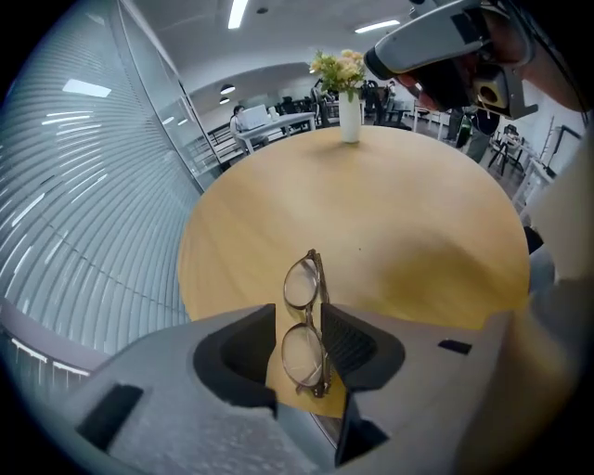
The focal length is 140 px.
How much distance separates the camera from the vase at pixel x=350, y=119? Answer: 36.5cm.
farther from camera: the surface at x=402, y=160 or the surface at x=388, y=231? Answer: The surface at x=402, y=160.
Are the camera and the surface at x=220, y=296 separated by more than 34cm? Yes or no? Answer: No.
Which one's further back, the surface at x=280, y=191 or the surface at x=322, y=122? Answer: The surface at x=322, y=122.
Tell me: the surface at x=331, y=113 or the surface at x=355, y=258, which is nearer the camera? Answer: The surface at x=355, y=258.
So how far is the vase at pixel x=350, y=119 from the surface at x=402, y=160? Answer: 22.0cm.
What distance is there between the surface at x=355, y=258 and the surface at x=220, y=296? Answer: 19.4cm.
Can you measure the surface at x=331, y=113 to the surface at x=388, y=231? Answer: 543.4cm.
